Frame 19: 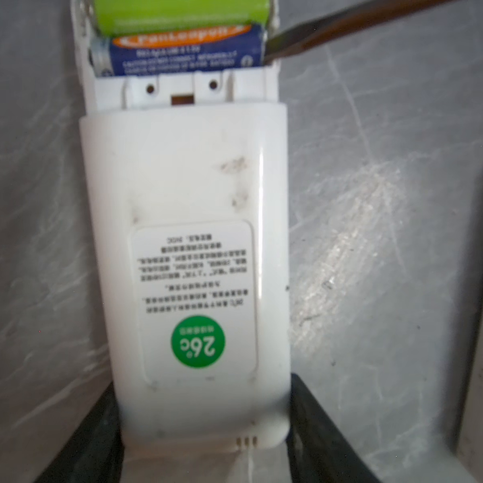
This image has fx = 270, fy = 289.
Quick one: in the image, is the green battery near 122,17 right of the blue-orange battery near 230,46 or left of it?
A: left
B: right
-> A
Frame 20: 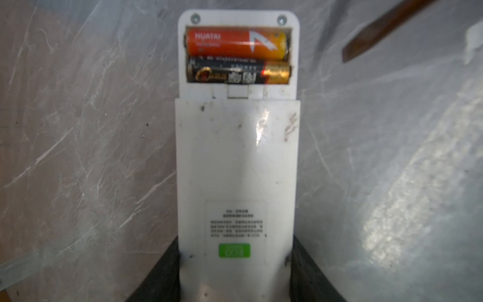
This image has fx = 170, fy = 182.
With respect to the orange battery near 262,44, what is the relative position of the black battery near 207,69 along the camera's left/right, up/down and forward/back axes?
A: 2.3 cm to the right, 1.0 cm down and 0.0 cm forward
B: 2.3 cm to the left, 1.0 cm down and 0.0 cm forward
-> B
